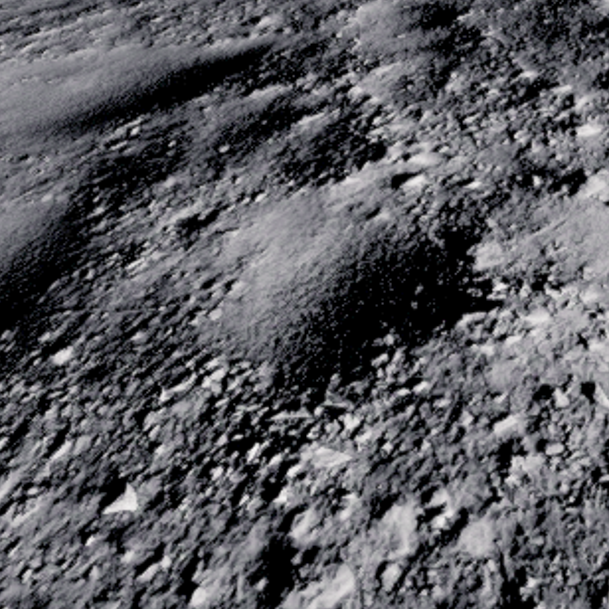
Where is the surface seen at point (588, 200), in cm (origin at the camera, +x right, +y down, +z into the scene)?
(83, -31, 187)

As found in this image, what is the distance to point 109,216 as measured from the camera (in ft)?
7.09

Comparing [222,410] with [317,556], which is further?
[222,410]

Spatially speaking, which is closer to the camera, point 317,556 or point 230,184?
point 317,556

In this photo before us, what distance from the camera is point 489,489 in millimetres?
1238

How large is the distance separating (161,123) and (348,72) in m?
0.91

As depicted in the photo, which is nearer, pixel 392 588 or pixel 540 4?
pixel 392 588

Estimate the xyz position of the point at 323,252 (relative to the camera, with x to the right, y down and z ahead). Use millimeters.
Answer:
(53, -161, 1850)

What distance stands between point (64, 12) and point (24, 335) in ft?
12.7

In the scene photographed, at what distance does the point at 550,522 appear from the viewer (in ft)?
3.86

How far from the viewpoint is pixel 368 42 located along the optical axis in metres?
3.13

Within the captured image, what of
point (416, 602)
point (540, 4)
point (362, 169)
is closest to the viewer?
point (416, 602)

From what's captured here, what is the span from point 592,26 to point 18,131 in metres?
2.73

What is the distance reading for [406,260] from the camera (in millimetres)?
1773

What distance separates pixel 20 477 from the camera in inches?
54.8

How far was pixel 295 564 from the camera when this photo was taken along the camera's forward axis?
1.18 metres

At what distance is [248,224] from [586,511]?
1.23m

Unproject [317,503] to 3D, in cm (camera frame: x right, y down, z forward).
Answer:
(2, 37, 126)

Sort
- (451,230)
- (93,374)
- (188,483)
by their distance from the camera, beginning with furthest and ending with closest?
1. (451,230)
2. (93,374)
3. (188,483)

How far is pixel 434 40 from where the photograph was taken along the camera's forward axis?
3.03 meters

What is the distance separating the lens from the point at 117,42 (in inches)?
148

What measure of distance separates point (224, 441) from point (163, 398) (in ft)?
0.69

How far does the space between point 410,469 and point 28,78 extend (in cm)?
324
